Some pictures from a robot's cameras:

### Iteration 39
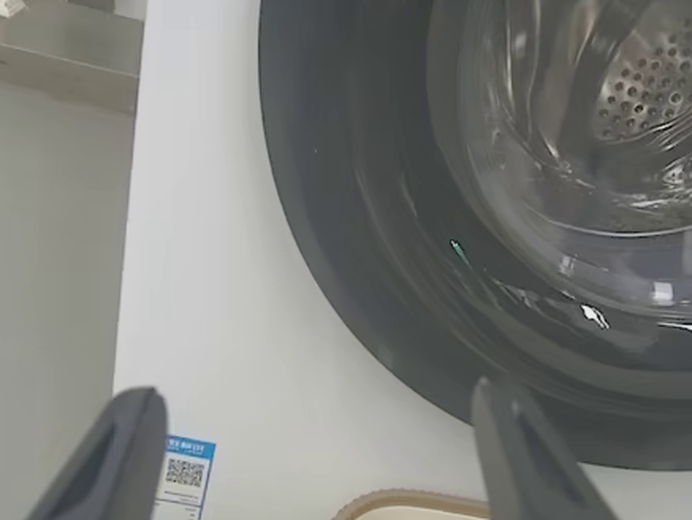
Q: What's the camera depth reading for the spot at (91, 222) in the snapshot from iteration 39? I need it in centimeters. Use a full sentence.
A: Along the camera's viewing axis, the spot at (91, 222) in the snapshot from iteration 39 is 93.9cm out.

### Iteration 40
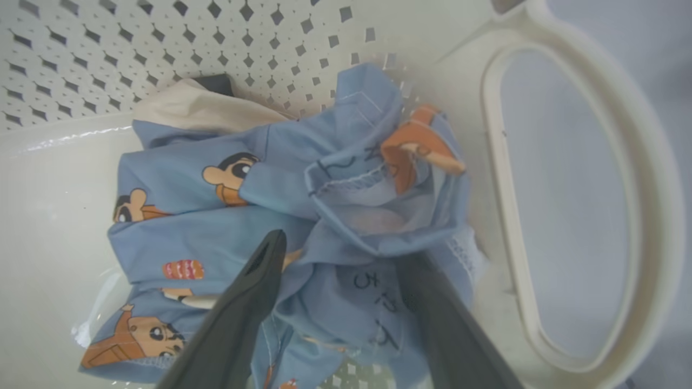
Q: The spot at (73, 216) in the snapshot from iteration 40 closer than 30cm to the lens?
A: Yes
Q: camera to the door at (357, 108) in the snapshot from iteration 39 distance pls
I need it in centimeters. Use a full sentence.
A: The camera is separated from the door at (357, 108) in the snapshot from iteration 39 by 38.1cm.
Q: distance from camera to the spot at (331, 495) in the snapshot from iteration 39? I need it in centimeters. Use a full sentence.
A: The camera sees the spot at (331, 495) in the snapshot from iteration 39 at a depth of 56.9cm.
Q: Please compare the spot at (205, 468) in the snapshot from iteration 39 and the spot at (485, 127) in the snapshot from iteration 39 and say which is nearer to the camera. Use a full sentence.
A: Comparing how far the spot at (205, 468) in the snapshot from iteration 39 and the spot at (485, 127) in the snapshot from iteration 39 are from the camera, the nearer is the spot at (485, 127) in the snapshot from iteration 39.
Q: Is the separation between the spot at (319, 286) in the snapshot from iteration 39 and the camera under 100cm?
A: Yes
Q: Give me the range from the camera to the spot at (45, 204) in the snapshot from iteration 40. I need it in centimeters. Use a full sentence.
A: Along the camera's viewing axis, the spot at (45, 204) in the snapshot from iteration 40 is 13.9cm out.
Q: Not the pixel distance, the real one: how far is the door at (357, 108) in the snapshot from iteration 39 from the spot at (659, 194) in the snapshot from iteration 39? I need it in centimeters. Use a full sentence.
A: Between the door at (357, 108) in the snapshot from iteration 39 and the spot at (659, 194) in the snapshot from iteration 39, the distance is 21.8cm.
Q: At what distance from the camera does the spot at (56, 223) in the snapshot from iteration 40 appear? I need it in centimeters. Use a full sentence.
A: The spot at (56, 223) in the snapshot from iteration 40 appears at a camera distance of 14.4cm.
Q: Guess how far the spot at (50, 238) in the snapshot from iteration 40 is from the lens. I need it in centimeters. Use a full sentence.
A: Relative to the camera, the spot at (50, 238) in the snapshot from iteration 40 sits at a depth of 14.3cm.
